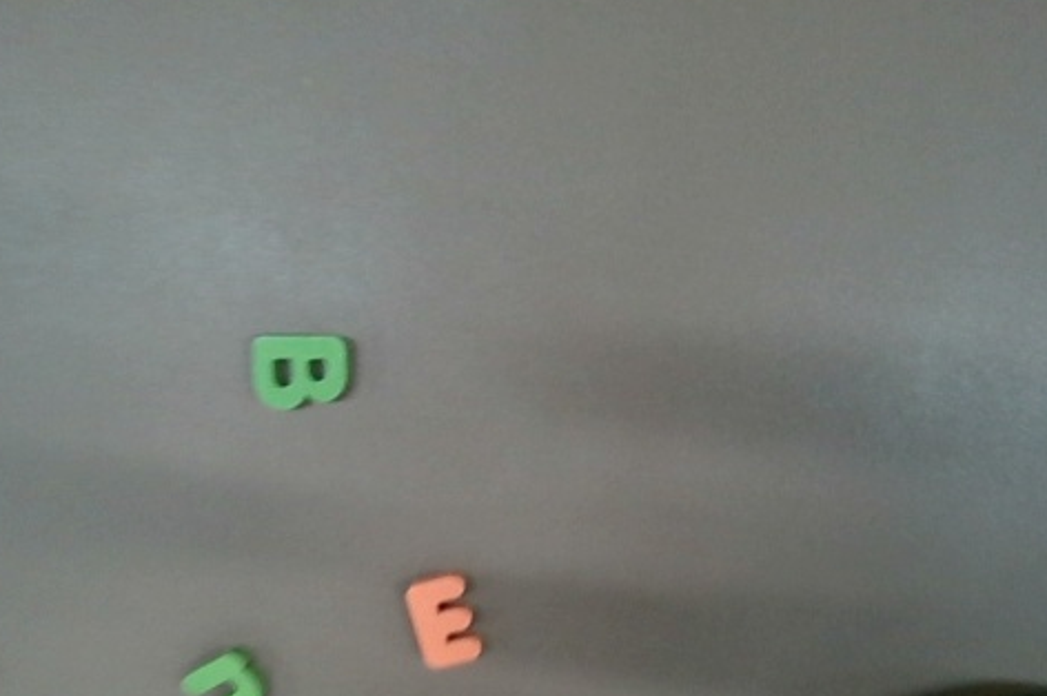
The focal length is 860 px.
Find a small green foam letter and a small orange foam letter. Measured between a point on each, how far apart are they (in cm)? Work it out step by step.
Small green foam letter: pixel (300, 369), depth ≈ 29.2 cm
Small orange foam letter: pixel (442, 623), depth ≈ 30.3 cm
Difference across the image ≈ 10.0 cm
Depth difference = 30.3 − 29.2 = 1.1 cm
Total distance = √(difference across the image² + depth difference²) = √(10.0² + 1.1²) = 10.1 cm
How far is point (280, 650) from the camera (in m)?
0.31
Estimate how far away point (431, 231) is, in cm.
28.7
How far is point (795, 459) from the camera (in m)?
0.30
